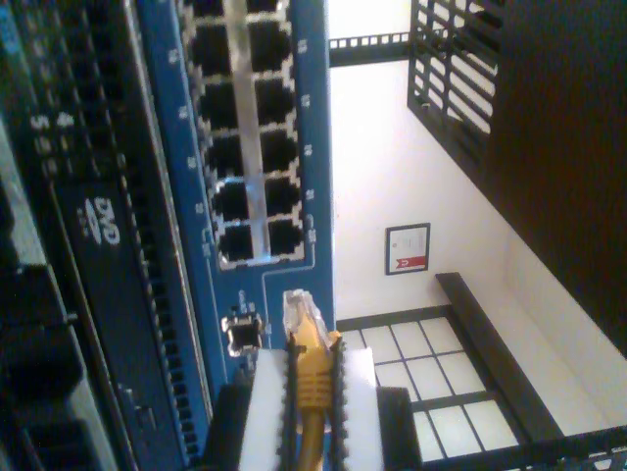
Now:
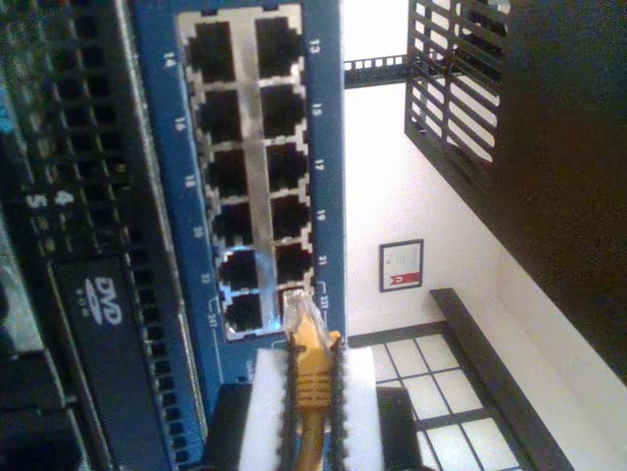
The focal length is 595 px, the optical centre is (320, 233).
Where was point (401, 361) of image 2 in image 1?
[405, 343]
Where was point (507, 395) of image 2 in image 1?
[510, 378]
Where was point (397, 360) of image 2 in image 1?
[401, 342]
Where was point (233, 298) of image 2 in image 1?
[225, 229]
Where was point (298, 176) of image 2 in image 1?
[286, 111]
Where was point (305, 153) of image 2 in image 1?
[291, 90]
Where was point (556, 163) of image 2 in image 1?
[549, 128]
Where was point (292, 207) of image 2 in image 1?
[279, 142]
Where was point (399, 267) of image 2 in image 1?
[405, 250]
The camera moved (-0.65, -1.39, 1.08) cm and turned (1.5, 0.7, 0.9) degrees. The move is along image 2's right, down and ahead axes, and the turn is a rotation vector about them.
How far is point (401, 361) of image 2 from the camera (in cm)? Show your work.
Match in image 1: (405, 343)
Lens distortion: small
Without the rotation = (405, 343) rotated by (-1.5, -0.7, -0.9) degrees = (400, 358)
Parallax in y = 358 - 361 = -3 px, too small to triangulate
Depth ≈ 309.5 cm
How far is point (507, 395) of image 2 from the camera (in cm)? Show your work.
Match in image 1: (510, 378)
Lens distortion: small
Without the rotation = (510, 378) rotated by (-1.5, -0.7, -0.9) degrees = (506, 391)
Parallax in y = 391 - 395 = -4 px, too small to triangulate
Depth ≈ 278.0 cm
